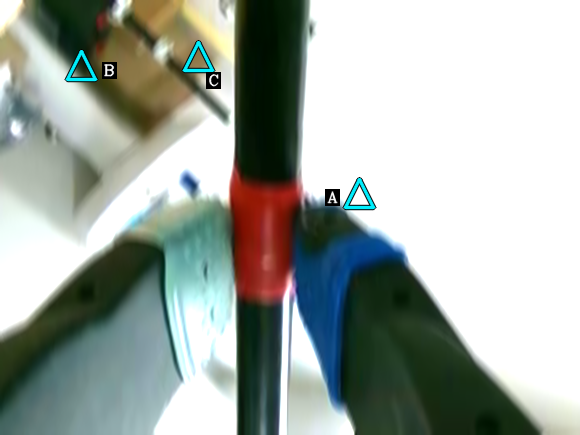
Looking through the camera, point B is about 2.22 metres away.
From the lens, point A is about 2.33 metres away.
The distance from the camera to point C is 2.30 metres.
